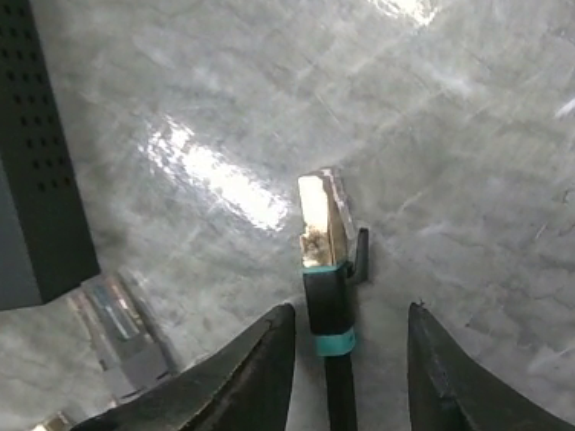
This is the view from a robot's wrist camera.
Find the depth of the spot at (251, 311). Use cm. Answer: Approx. 15.7 cm.
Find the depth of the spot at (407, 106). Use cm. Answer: Approx. 14.0 cm.
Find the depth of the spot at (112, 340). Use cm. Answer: Approx. 16.4 cm.
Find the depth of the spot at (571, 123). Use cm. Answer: Approx. 13.3 cm.
